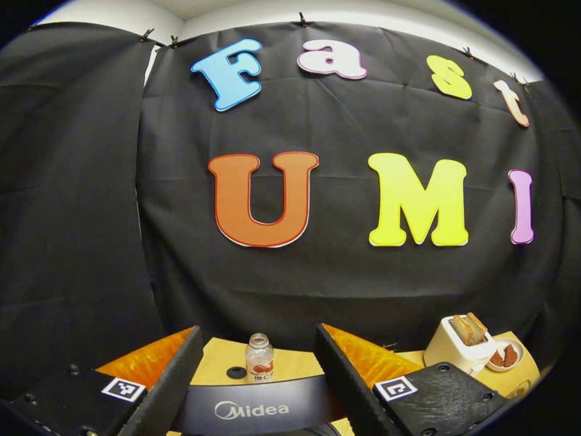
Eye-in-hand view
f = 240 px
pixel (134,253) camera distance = 0.620 metres.
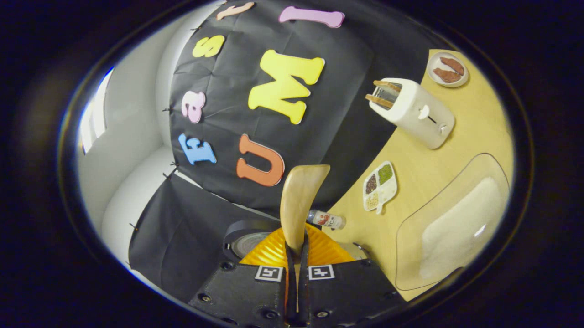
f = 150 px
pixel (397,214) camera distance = 0.317 metres.
